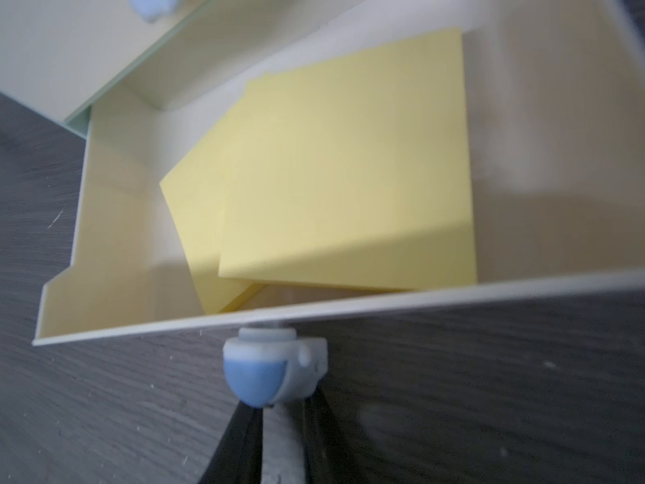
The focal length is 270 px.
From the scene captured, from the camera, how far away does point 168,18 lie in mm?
83

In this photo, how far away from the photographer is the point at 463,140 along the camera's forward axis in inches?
2.96

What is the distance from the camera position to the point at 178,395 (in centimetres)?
12.0

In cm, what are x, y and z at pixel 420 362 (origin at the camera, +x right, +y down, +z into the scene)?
(3.1, 3.6, 9.2)

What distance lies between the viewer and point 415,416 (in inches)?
3.49

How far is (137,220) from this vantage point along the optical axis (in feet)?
0.407

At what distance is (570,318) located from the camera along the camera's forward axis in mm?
83

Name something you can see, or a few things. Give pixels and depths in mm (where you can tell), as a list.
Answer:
- sticky notes (346, 167): 84 mm
- bottom knob (262, 368): 65 mm
- bottom tray (333, 311)

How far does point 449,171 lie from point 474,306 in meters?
0.041

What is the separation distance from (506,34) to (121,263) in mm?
167

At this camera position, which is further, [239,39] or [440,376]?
[239,39]

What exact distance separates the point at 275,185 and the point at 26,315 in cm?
24.8

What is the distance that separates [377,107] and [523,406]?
88 mm

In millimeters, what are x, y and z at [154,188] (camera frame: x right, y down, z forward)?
(-90, -27, 134)

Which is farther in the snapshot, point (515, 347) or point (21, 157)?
point (21, 157)

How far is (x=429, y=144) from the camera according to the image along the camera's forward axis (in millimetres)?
77

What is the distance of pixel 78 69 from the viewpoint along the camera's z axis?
3.56 inches

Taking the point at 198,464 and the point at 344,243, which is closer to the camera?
the point at 344,243
